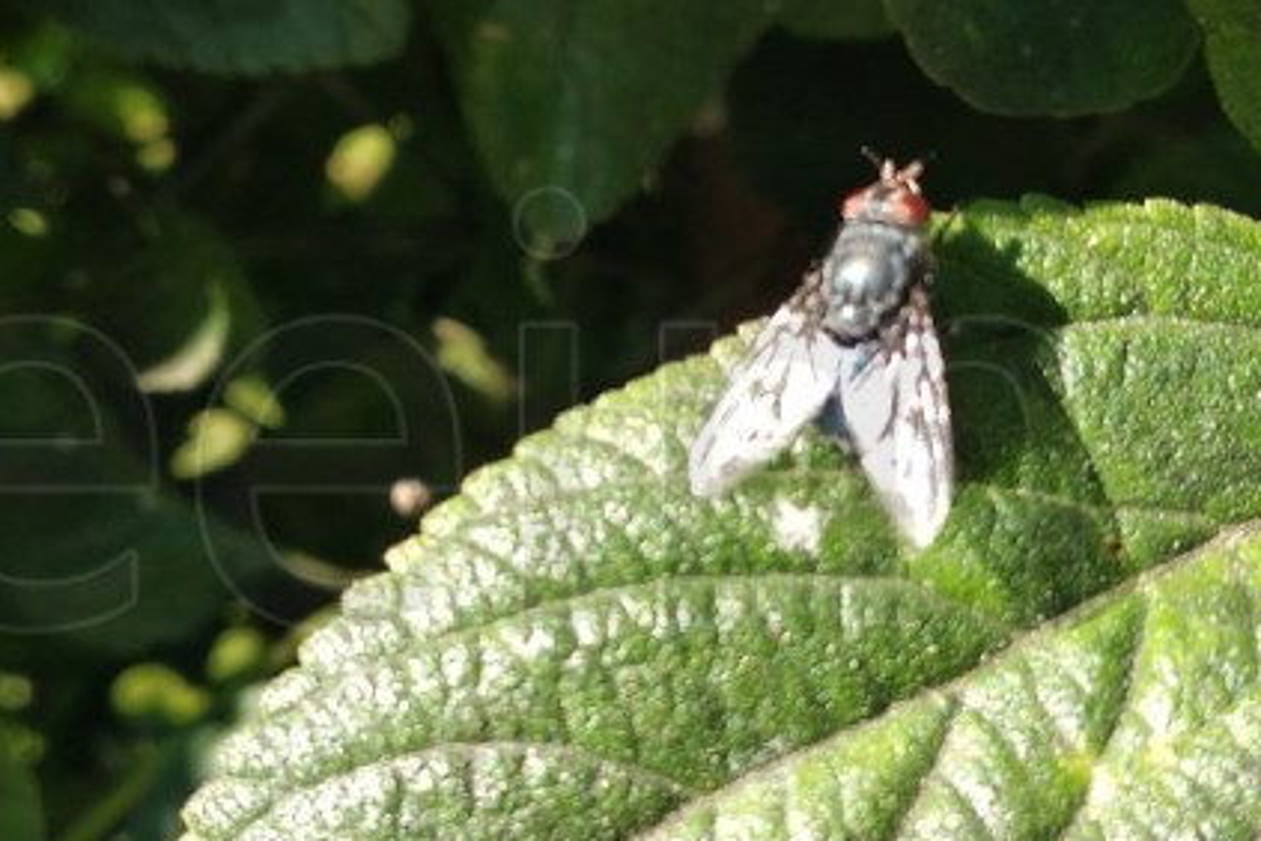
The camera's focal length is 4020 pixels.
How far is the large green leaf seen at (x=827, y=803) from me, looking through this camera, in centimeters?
14.4

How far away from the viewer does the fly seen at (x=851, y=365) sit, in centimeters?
15.1

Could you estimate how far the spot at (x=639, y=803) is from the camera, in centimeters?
14.4

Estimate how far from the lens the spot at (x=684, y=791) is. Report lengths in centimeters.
14.5

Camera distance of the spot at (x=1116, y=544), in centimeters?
14.9

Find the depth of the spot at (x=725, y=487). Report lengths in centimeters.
14.7

